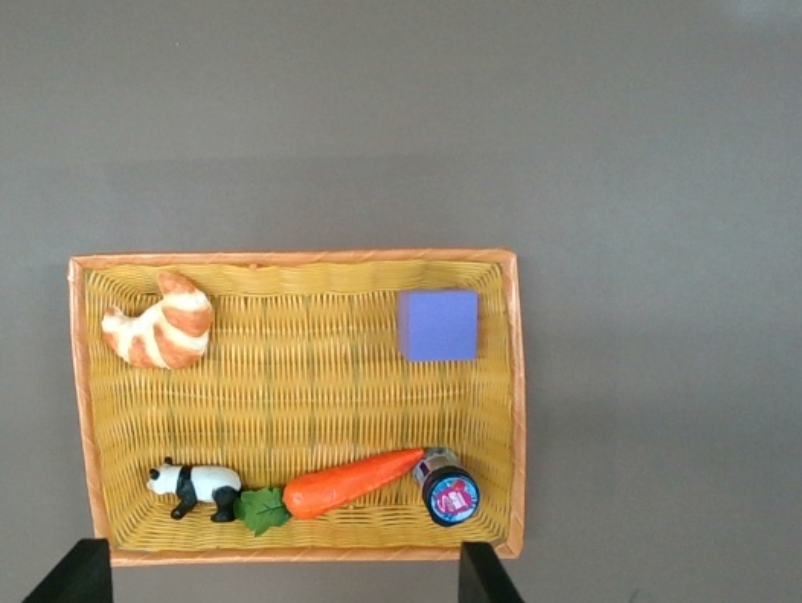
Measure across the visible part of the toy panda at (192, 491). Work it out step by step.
Actual span ≈ 8.9 cm
Edges: (146, 484), (237, 498)
Span in pixels = √((237 - 146)² + (498 - 484)²) = 92 px
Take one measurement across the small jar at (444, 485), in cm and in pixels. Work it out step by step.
Actual span ≈ 4.4 cm
Edges: (423, 497), (468, 474)
Span in pixels = √((468 - 423)² + (497 - 474)²) = 51 px
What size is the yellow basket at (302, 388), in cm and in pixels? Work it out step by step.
Actual span ≈ 39.8 cm
Edges: (80, 410), (524, 402)
Span in pixels = √((524 - 80)² + (410 - 402)²) = 444 px
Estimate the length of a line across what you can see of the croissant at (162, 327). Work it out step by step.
Actual span ≈ 9.8 cm
Edges: (120, 356), (207, 297)
Span in pixels = √((207 - 120)² + (356 - 297)²) = 105 px
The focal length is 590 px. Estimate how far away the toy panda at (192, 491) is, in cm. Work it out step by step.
Distance = focal length × actual span / span in pixels = 590 × 8.9 / 92 = 57.1 cm
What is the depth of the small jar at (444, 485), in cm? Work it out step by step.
Distance = focal length × actual span / span in pixels = 590 × 4.4 / 51 = 50.9 cm
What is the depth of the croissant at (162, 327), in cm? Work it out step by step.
Distance = focal length × actual span / span in pixels = 590 × 9.8 / 105 = 55.1 cm
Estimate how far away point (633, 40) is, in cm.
56.2
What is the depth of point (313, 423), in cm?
59.2
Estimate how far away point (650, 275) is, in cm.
58.6
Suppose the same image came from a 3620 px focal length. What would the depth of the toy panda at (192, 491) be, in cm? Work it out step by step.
Distance = focal length × actual span / span in pixels = 3620 × 8.9 / 92 = 350.2 cm
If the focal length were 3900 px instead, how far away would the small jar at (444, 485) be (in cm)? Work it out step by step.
Distance = focal length × actual span / span in pixels = 3900 × 4.4 / 51 = 336.5 cm
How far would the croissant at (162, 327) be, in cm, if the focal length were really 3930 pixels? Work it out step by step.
Distance = focal length × actual span / span in pixels = 3930 × 9.8 / 105 = 366.8 cm
